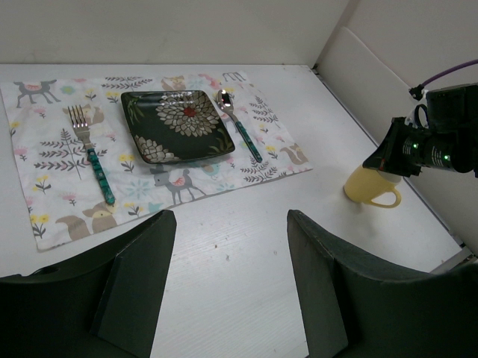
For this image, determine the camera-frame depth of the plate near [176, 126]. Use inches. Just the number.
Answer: 23.9
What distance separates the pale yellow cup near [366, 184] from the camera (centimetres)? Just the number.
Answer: 59.7
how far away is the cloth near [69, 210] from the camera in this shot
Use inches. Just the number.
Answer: 17.4
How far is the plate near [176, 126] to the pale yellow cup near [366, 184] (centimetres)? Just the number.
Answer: 40.9
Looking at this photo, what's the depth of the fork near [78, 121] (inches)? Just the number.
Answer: 21.2
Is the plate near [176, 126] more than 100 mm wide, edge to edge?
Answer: yes
